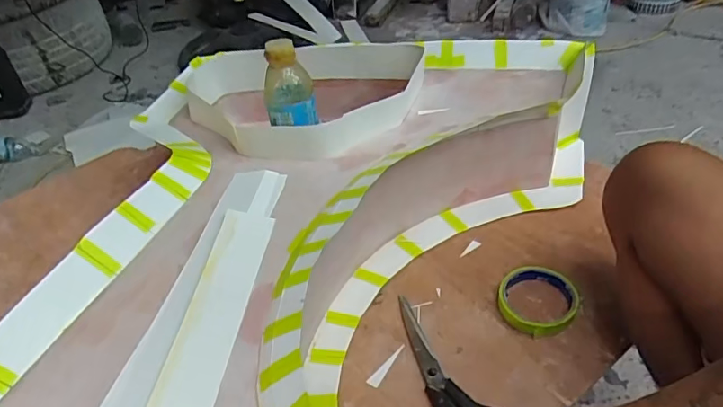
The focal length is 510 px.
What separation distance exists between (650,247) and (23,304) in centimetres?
58.7

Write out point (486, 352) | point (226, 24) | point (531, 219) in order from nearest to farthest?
point (486, 352), point (531, 219), point (226, 24)

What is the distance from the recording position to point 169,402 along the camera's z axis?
1.303ft

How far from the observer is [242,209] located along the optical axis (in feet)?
1.864

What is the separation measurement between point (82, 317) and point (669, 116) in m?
1.365

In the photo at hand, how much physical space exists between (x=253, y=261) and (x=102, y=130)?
117.8cm

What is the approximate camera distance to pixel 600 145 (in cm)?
122.5

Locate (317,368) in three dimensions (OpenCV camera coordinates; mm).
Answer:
(-50, 185, 573)

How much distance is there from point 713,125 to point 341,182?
3.564 feet

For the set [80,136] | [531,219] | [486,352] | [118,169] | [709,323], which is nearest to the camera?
[709,323]

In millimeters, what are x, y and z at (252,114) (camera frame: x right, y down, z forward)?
(-188, -152, 872)

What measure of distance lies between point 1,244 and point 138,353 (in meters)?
0.499

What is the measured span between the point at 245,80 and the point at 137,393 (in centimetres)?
57.4

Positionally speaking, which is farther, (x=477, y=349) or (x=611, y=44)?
(x=611, y=44)

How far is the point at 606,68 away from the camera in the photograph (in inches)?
57.28

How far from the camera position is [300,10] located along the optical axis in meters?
1.917

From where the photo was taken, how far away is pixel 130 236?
0.545 meters

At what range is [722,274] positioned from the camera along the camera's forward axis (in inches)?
17.90

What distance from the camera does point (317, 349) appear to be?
0.588m

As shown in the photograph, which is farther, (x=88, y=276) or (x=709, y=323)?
(x=88, y=276)

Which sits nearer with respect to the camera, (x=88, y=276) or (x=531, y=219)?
(x=88, y=276)

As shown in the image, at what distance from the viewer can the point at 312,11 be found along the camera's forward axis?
1.915 m

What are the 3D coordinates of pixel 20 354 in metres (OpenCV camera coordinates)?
(-0.300, 0.133, 0.439)
